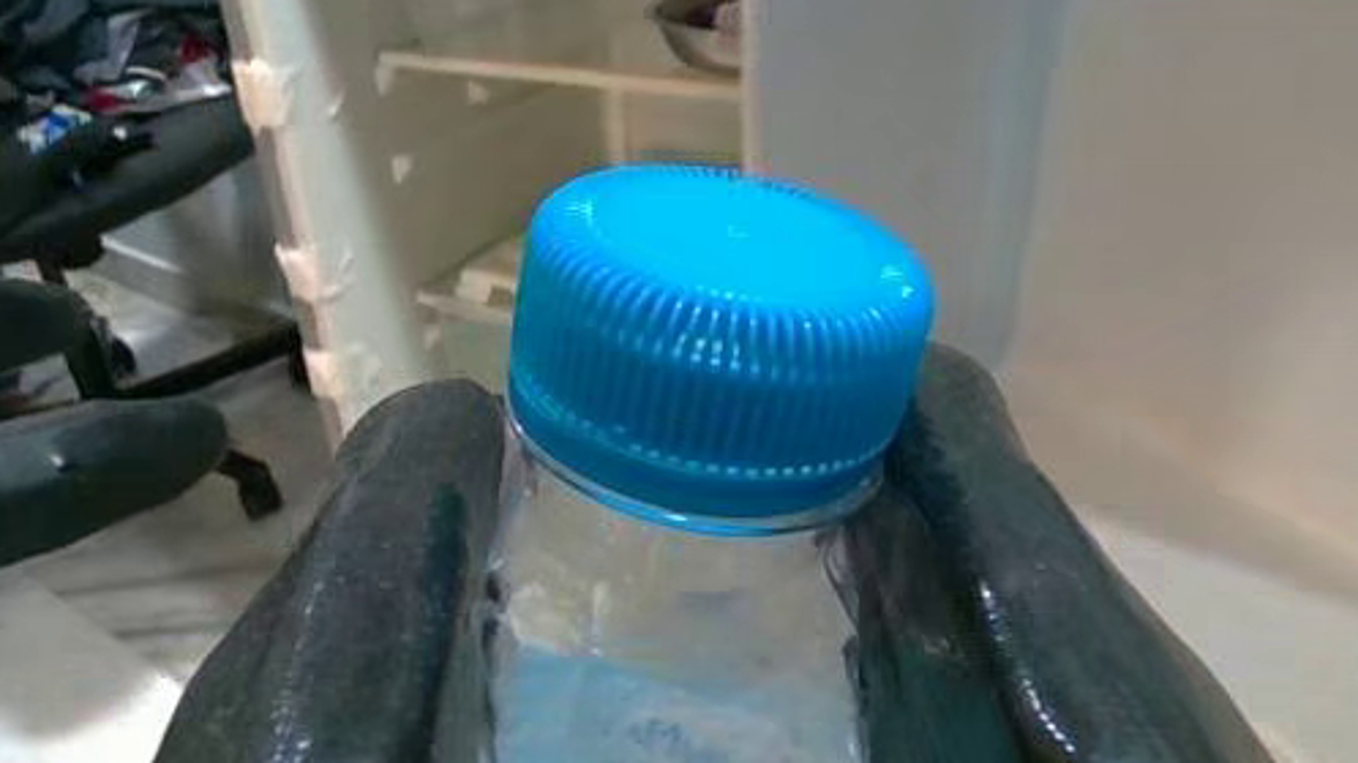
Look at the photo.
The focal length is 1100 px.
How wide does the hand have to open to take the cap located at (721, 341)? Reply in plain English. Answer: Around 2.8 cm across.
